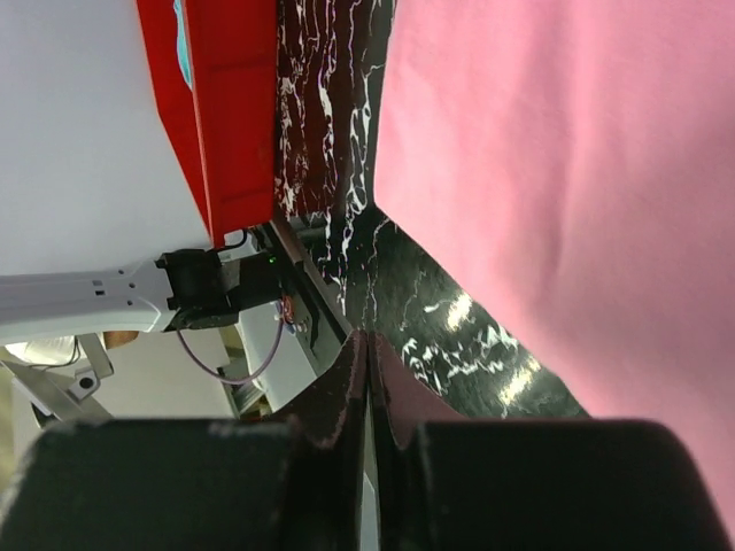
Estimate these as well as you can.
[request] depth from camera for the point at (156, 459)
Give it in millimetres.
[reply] About 33 mm
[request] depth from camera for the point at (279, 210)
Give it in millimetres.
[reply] About 521 mm
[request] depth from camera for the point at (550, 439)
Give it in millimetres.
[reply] About 33 mm
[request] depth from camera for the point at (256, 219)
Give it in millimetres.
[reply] About 528 mm
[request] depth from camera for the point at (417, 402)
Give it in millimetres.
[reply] About 87 mm
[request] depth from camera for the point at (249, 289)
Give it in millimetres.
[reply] About 521 mm
